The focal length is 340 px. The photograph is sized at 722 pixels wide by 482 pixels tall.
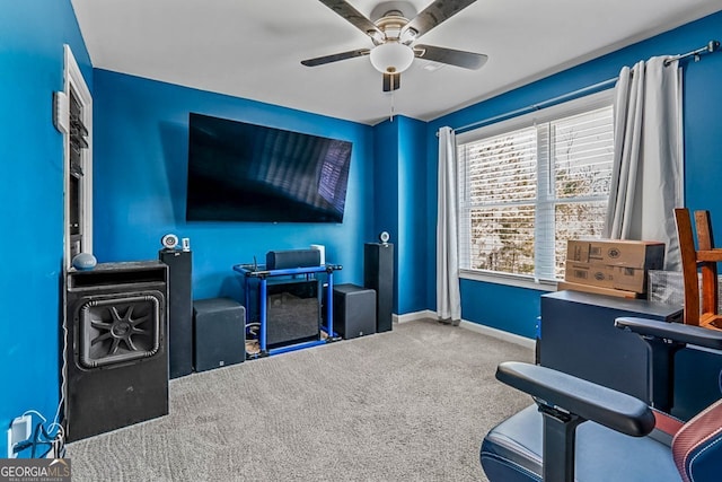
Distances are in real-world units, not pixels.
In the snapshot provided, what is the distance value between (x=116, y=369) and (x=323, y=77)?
2648 millimetres

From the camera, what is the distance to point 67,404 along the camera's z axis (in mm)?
1820

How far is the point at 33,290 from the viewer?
1396mm

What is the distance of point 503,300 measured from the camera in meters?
3.42

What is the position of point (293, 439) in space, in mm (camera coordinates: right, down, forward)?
(-361, 1069, 1831)

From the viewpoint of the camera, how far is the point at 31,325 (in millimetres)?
1372

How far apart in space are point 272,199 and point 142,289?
5.51 feet

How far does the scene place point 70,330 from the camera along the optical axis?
1.83 meters

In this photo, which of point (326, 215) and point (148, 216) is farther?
point (326, 215)

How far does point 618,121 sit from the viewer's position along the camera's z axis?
2453mm

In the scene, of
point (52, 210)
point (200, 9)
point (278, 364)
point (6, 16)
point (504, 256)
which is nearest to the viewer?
point (6, 16)

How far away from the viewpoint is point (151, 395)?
2031 millimetres

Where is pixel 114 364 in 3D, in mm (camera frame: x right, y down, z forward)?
(-1393, 695, 1922)

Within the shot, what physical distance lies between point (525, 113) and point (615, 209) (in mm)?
1248

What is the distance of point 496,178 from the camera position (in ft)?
11.6

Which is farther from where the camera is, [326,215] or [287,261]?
[326,215]

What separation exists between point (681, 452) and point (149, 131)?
3.76 metres

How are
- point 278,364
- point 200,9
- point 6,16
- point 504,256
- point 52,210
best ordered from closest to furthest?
point 6,16, point 52,210, point 200,9, point 278,364, point 504,256

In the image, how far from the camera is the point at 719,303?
190 cm

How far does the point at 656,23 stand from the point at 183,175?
3.84 meters

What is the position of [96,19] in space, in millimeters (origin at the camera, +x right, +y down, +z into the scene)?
(-1690, -1413, 2174)

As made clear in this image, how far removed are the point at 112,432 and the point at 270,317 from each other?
1460 mm
